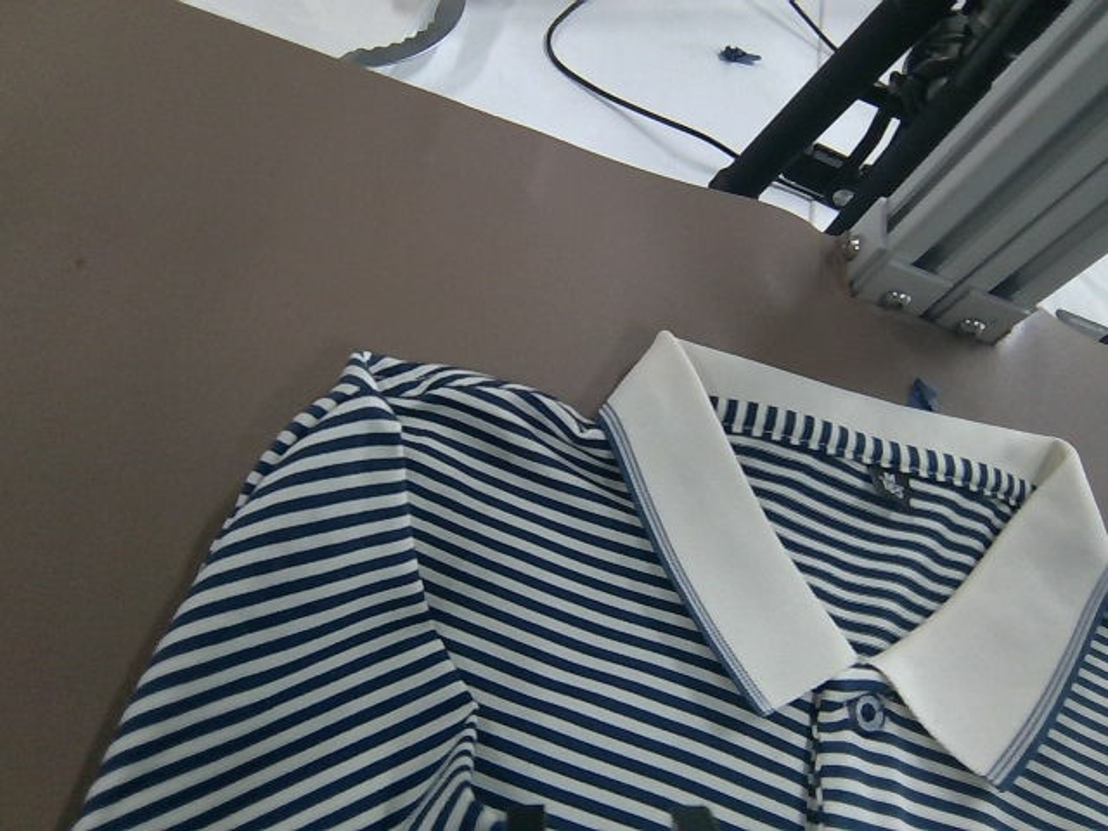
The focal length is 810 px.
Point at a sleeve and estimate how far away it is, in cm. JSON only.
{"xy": [302, 700], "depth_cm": 19.4}
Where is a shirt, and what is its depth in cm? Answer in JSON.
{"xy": [764, 596], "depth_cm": 23.9}
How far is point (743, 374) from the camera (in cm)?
27.2
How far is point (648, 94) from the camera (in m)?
0.500
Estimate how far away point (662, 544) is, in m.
0.236
